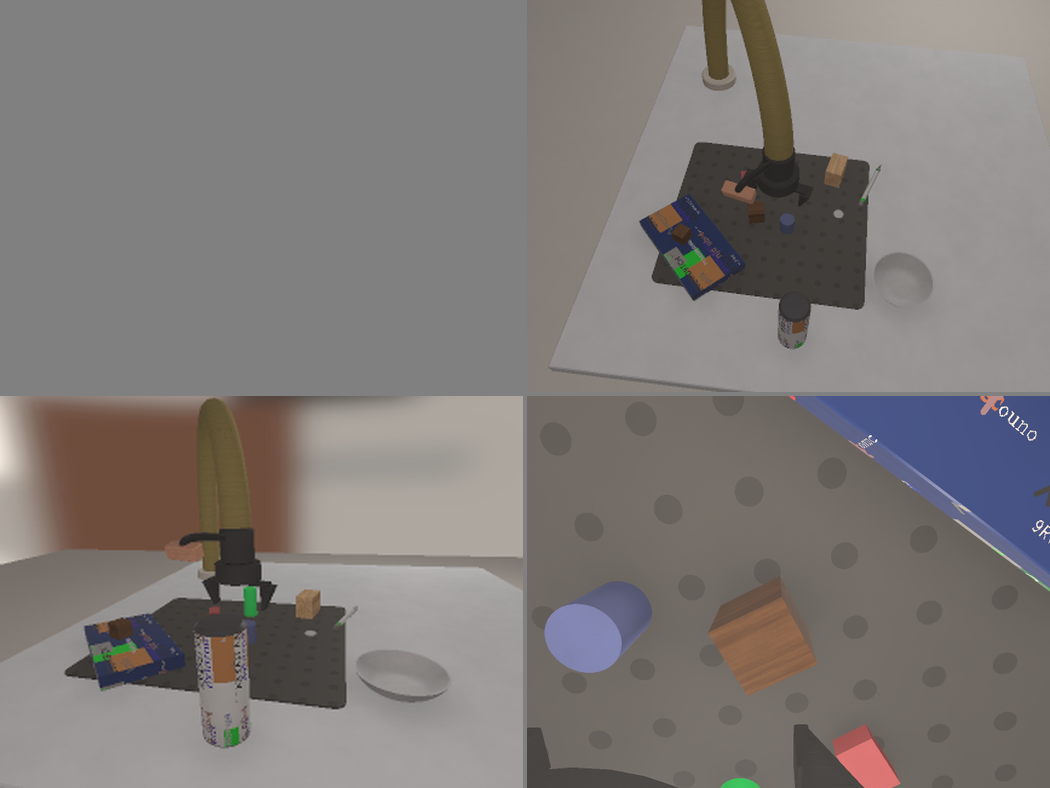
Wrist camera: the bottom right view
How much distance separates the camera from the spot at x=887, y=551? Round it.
It's about 16 cm away.
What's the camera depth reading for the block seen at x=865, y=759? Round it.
18 cm from the camera.
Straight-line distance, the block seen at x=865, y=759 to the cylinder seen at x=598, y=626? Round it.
Estimated: 15 cm.
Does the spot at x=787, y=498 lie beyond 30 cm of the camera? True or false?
false
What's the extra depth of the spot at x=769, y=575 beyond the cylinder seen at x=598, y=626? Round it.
Around 3 cm, I think.
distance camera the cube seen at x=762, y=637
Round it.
Around 13 cm.
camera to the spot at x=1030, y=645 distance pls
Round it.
I'd say 18 cm.
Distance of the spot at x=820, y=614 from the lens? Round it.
Roughly 16 cm from the viewpoint.
